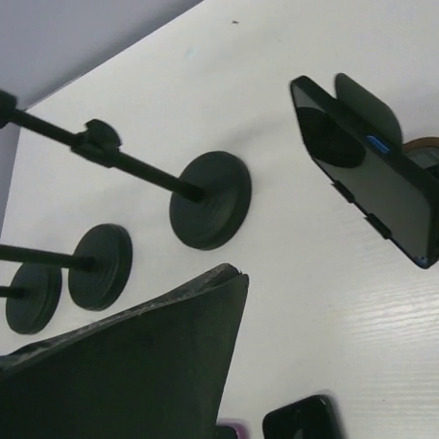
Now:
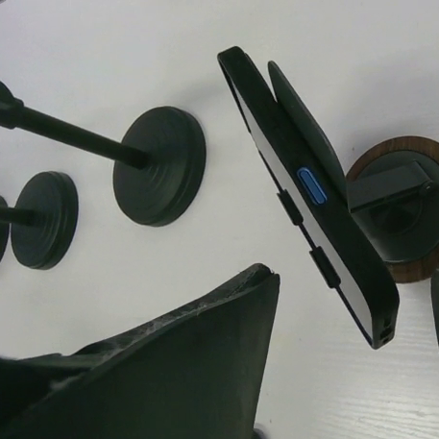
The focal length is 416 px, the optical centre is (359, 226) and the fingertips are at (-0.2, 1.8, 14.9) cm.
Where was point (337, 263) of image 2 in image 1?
[396, 204]
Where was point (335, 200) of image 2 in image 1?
[396, 151]
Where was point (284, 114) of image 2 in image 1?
[346, 107]
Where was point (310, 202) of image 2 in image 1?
[379, 152]
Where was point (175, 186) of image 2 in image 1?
[227, 213]
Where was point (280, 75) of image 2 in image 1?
[346, 80]
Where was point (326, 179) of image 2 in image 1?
[386, 141]
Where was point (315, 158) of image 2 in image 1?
[376, 130]
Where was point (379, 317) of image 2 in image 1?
[438, 218]
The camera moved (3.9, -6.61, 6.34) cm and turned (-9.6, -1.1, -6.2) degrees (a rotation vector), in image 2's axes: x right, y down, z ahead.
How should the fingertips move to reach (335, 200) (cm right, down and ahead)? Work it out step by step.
Match in image 1: (396, 151)
Lens distortion: small
Without the rotation = (396, 151) rotated by (9.6, 1.1, 6.2) degrees = (418, 81)
Shift in y = 81 - 200 = -119 px
Pixels from centre = 81 - 226 = -145 px
Depth = (focal length * move down - pixels from centre * move ahead) / shift = (416 * (-6.61) - (-145) * 6.34) / (-119) = (-2749.76 - (-919.3)) / (-119) = -1830.46 / (-119) = 15.4 cm
Right of the camera = (x - centre x) * depth / focal length = (335 - 359) * 15.4 / 416 = -0.9 cm
Down from the camera = (y - centre y) * depth / focal length = (200 - 226) * 15.4 / 416 = -1.0 cm
Offset = (right, down, depth) - fingertips = (-0.9, -1.0, 15.4) - (-0.2, 1.8, 14.9) = (-0.7, -2.8, 0.5) cm
Is that point where the fingertips would close? no
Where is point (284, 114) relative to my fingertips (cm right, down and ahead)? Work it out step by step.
Match in image 1: (346, 107)
Lens distortion: small
Without the rotation = (346, 107) rotated by (9.6, 1.1, 6.2) degrees = (371, 27)
Shift in x = 371 - 284 = 87 px
Pixels from centre = 371 - 359 = 12 px
Depth = (focal length * move right - pixels from centre * move ahead) / shift = (416 * 3.9 - 12 * 6.34) / 87 = (1622.4 - 76.08) / 87 = 1546.32 / 87 = 17.8 cm
Right of the camera = (x - centre x) * depth / focal length = (284 - 359) * 17.8 / 416 = -3.2 cm
Down from the camera = (y - centre y) * depth / focal length = (114 - 226) * 17.8 / 416 = -4.8 cm
Offset = (right, down, depth) - fingertips = (-3.2, -4.8, 17.8) - (-0.2, 1.8, 14.9) = (-3.0, -6.6, 2.9) cm
Is that point where the fingertips would close? no
